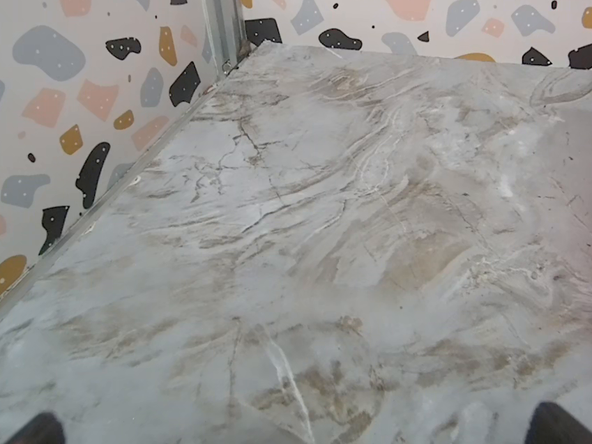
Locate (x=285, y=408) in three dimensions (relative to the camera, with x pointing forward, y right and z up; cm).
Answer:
(22.1, -0.5, -7.8)

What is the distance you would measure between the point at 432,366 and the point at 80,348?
7.03 inches

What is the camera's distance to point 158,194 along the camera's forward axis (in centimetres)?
33.7

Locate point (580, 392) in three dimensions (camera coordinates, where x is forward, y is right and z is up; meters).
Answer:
(0.215, 0.125, -0.069)

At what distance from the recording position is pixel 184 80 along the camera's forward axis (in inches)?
19.71

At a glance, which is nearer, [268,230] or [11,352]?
[11,352]

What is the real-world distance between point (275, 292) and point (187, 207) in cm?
9.7

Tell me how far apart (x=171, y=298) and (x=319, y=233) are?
0.311 feet

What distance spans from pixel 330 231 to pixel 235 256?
0.201 feet

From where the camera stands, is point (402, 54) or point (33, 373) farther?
point (402, 54)

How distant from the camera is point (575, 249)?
0.272 m

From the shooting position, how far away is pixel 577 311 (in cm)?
24.4

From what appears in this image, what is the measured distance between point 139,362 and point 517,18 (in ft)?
1.410

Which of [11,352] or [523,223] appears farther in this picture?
[523,223]

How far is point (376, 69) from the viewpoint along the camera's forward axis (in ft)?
1.478

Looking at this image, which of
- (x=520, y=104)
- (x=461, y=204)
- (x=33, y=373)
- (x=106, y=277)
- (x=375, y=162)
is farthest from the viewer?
(x=520, y=104)

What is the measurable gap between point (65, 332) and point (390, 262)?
0.183 meters

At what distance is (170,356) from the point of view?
24.4 cm

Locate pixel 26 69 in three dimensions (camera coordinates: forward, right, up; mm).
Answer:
(327, -194, 103)

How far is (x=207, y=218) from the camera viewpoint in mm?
316

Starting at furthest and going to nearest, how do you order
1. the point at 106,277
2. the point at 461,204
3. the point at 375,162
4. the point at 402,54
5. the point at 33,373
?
the point at 402,54 → the point at 375,162 → the point at 461,204 → the point at 106,277 → the point at 33,373

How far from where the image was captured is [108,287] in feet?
0.918

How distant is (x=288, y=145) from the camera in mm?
369
